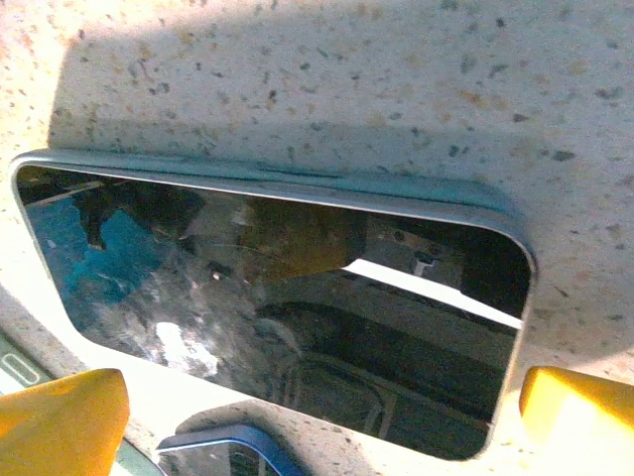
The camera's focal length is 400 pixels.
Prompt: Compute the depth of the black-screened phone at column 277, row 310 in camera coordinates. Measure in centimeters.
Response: Roughly 10.5 centimeters.

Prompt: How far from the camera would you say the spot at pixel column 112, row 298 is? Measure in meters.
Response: Roughly 0.129 meters.

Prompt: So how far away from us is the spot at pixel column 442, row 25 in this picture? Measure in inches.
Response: Roughly 3.0 inches.

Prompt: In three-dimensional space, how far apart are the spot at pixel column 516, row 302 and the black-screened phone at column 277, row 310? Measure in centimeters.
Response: Roughly 5.8 centimeters.

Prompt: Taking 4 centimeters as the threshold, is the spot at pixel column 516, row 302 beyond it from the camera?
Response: Yes.

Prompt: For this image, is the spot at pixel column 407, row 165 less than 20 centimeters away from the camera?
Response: Yes.

